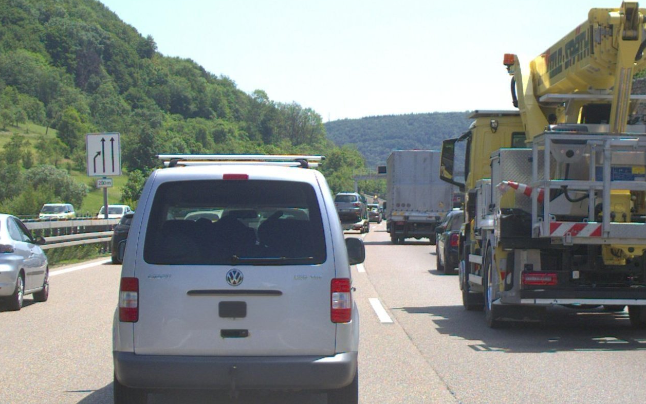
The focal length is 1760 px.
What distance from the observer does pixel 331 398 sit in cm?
1234

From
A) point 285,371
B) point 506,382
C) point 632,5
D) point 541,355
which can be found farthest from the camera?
point 632,5

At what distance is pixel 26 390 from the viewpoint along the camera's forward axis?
1448 centimetres

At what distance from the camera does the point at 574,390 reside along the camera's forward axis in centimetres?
1458

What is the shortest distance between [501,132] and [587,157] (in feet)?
20.5

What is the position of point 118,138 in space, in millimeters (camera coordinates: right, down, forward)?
(-7560, -2336, 65161)

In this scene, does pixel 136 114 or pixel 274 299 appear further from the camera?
pixel 136 114

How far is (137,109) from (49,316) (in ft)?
137

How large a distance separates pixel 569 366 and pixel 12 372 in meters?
5.21

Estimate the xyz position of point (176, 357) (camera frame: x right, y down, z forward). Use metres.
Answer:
(-0.97, 1.02, 11.62)

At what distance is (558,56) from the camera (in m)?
24.1

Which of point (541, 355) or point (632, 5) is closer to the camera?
point (541, 355)

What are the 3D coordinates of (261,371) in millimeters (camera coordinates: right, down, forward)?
(-403, 1106, 11536)

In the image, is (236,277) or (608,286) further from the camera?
(608,286)

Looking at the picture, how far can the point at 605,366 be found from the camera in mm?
16660

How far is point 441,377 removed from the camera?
617 inches

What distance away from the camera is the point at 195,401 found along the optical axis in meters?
12.3

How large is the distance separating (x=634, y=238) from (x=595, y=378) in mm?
3462

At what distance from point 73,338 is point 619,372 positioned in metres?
6.81

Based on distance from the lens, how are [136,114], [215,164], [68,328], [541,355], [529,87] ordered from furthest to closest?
[136,114] → [529,87] → [68,328] → [541,355] → [215,164]

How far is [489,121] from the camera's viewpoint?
85.5 feet

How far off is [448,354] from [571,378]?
8.25 feet

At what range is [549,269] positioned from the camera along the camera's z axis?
2056cm
